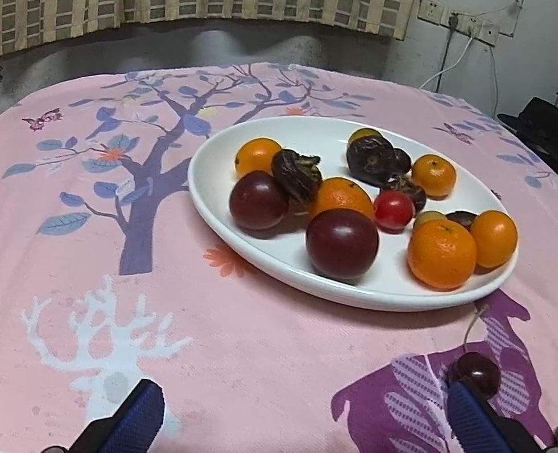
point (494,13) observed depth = 93 cm
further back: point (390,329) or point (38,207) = point (38,207)
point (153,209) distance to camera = 25 cm
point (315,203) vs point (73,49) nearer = point (315,203)
